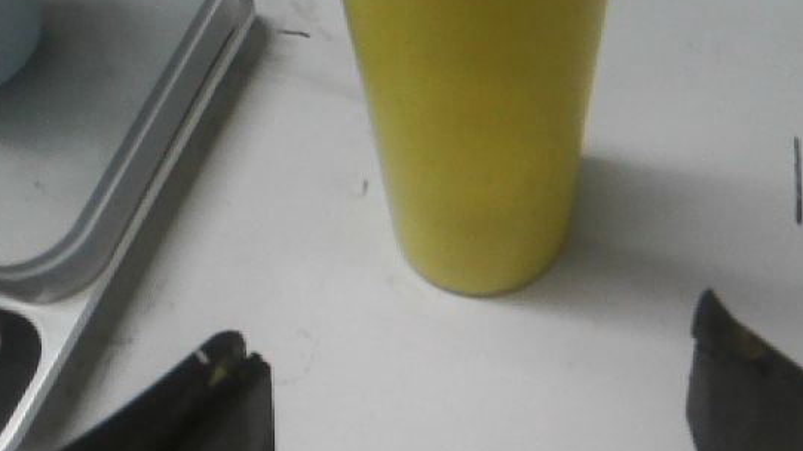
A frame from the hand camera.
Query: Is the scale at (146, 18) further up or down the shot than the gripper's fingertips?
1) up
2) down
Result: 1
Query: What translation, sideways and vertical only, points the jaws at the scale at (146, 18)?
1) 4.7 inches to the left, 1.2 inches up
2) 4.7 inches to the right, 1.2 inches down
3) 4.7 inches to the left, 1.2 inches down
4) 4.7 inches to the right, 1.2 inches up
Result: 1
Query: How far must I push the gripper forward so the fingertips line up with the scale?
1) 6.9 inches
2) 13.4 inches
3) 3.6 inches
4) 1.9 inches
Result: 1
